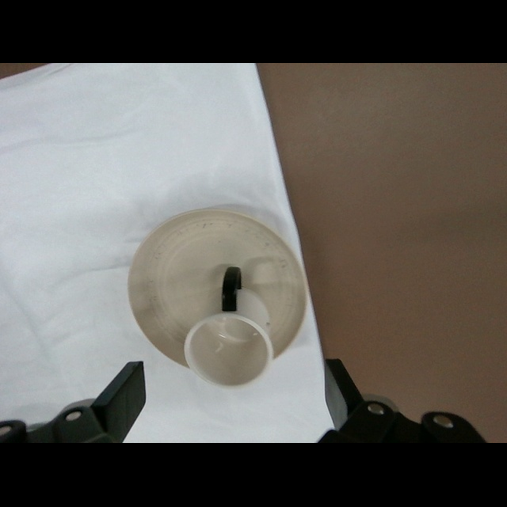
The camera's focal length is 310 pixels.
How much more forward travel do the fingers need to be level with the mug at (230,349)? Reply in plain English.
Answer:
For the fingertips to be even with the mug at (230,349), the arm must advance 235 millimeters.
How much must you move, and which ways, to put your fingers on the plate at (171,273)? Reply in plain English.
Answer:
Seen from the gripper's frame, the fingertips reach the plate at (171,273) by moving 96 millimeters to the left, 8 millimeters up and 238 millimeters forward.
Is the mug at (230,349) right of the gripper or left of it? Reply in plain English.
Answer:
Horizontally, the mug at (230,349) is offset from the gripper to the left.
